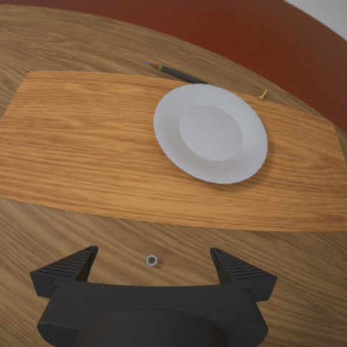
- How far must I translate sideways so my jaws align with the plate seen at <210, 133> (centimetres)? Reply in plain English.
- In the left-right direction, the plate seen at <210, 133> is displaced from the claw by 8.7 centimetres to the right.
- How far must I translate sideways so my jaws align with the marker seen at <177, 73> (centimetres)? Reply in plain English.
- In the left-right direction, the marker seen at <177, 73> is displaced from the claw by 4.0 centimetres to the right.
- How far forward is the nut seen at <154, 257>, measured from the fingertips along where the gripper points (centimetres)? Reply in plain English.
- The forward distance from the fingertips along the gripper's axis to the nut seen at <154, 257> is 7.2 centimetres.
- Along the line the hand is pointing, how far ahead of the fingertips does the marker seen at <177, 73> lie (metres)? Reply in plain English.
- The forward distance from the fingertips along the gripper's axis to the marker seen at <177, 73> is 0.262 metres.
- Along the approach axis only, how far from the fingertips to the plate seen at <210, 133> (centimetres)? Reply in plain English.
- The remaining forward travel before the fingers are even with the plate seen at <210, 133> is 19.2 centimetres.
